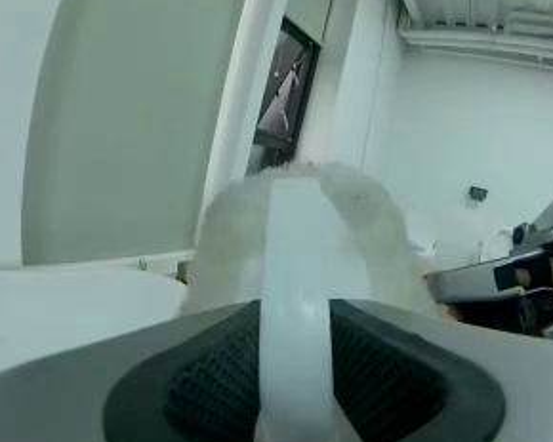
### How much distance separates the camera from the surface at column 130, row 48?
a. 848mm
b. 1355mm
a. 848mm

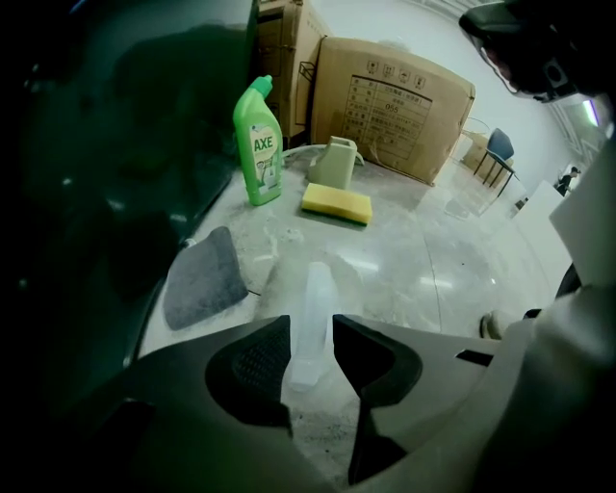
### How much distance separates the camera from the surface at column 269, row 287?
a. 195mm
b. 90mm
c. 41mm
a. 195mm

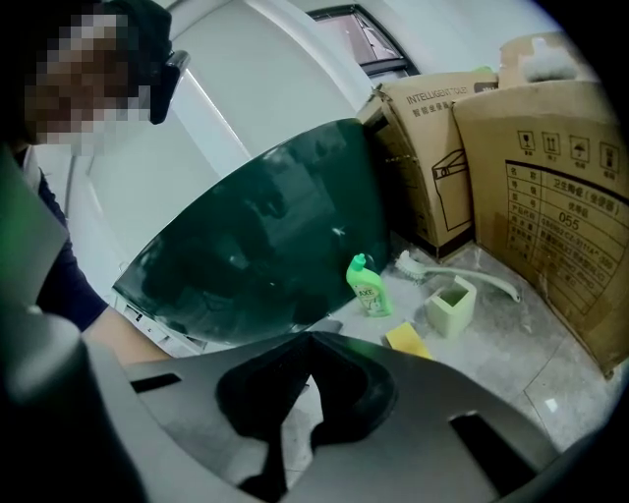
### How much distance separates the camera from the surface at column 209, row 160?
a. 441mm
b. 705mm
b. 705mm

